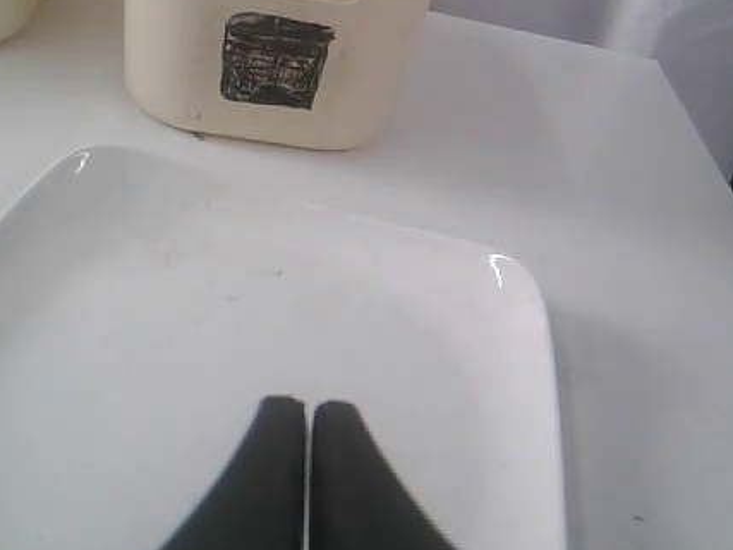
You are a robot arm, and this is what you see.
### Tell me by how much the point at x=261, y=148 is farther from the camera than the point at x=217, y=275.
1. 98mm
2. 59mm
1

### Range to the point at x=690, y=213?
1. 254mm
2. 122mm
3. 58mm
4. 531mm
4

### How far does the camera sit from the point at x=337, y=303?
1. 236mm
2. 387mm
2

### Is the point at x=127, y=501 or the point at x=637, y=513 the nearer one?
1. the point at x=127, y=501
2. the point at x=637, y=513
1

